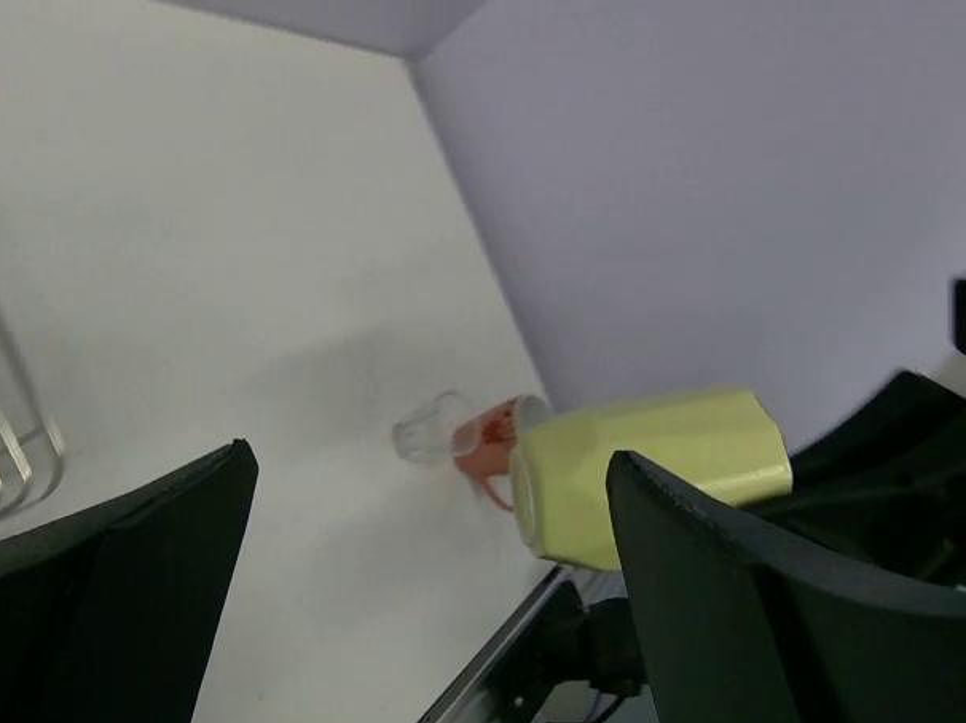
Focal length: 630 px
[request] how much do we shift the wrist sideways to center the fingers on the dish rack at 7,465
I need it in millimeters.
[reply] Something like 269 millimeters left.
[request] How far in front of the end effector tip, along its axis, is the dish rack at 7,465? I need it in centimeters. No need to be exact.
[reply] Looks like 12 centimeters.
